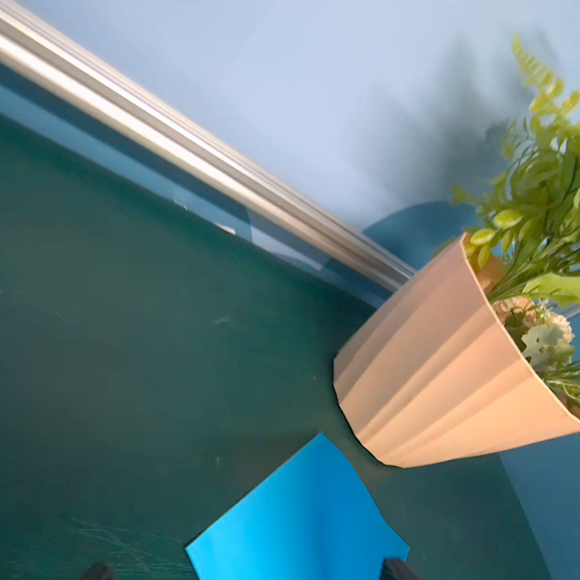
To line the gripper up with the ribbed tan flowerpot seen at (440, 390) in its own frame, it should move 6.4 inches to the right and 4.0 inches down.
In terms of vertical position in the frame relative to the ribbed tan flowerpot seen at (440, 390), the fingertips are further down.
